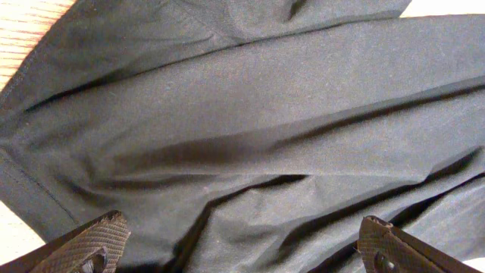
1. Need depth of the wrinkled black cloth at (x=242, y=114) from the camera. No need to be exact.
About 20 centimetres.
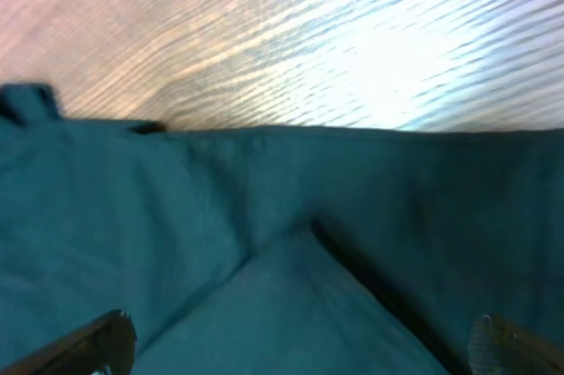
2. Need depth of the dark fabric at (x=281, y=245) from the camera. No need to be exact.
About 21 centimetres.
